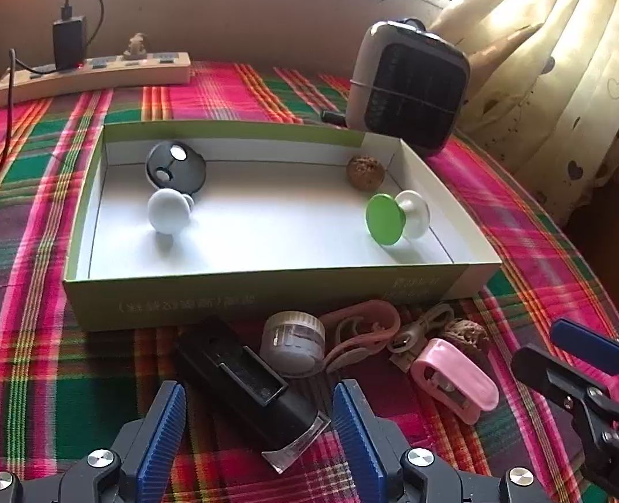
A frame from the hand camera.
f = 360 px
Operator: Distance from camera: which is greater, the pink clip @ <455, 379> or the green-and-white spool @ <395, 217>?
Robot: The green-and-white spool.
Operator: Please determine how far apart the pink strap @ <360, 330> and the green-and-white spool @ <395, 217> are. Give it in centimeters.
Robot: ~8.7 cm
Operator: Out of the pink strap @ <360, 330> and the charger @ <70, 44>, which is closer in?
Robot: The pink strap, it seems.
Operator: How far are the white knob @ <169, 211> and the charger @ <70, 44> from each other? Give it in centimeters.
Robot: My estimate is 32.3 cm.
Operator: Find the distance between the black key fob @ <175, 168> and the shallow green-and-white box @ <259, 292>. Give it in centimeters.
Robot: roughly 11.0 cm
